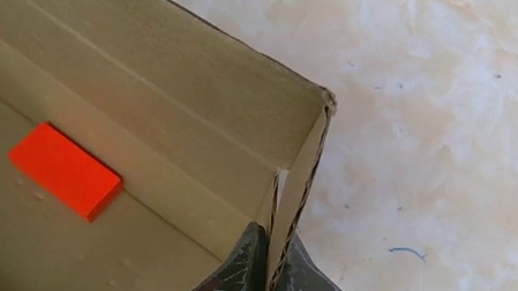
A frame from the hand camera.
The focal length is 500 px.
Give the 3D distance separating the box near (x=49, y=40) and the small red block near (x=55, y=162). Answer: 85 millimeters
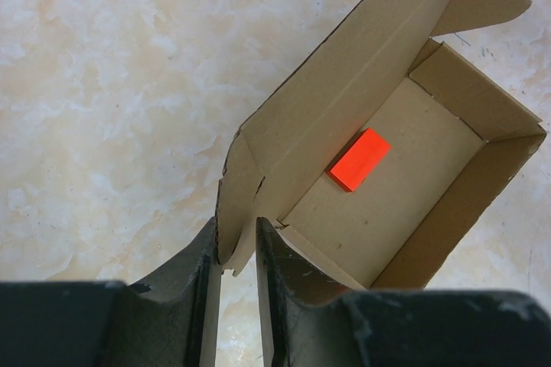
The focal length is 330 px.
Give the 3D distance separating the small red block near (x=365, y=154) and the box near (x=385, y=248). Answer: 78 millimeters
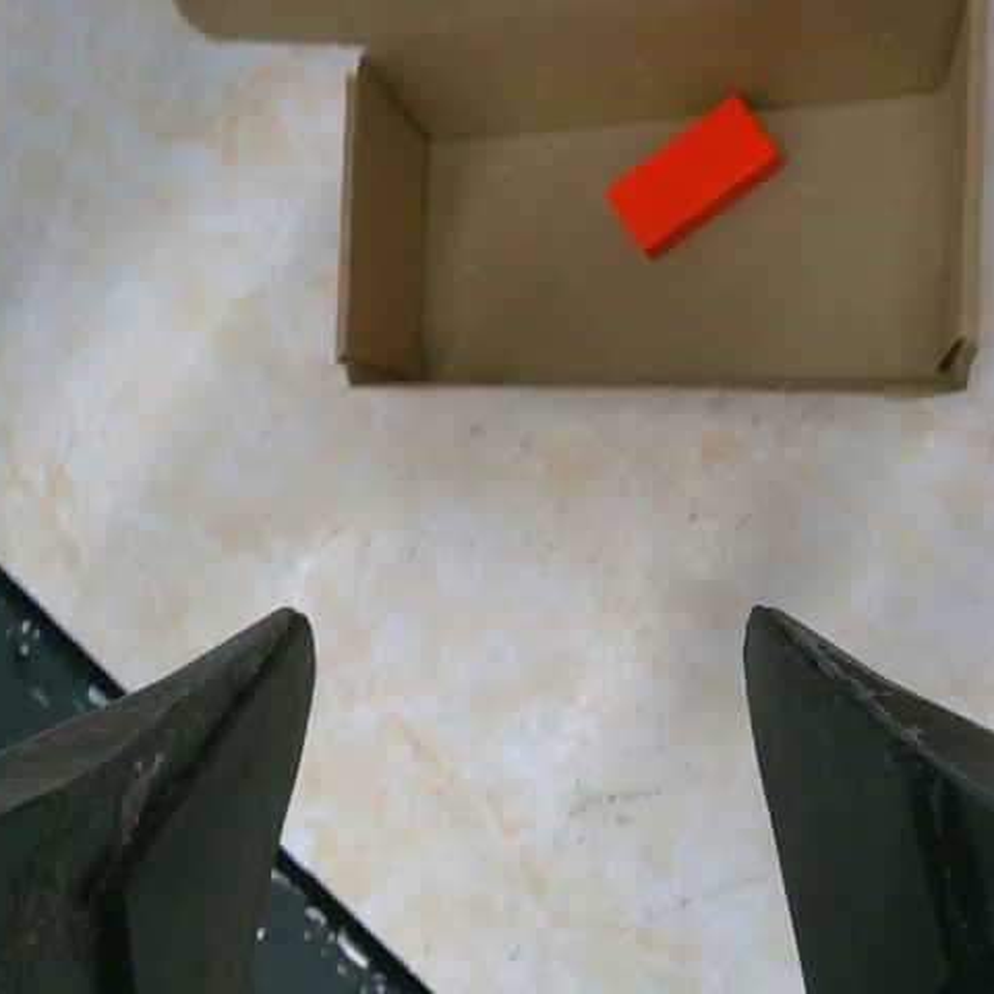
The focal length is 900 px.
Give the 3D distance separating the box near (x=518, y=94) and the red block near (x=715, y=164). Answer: 69 millimeters
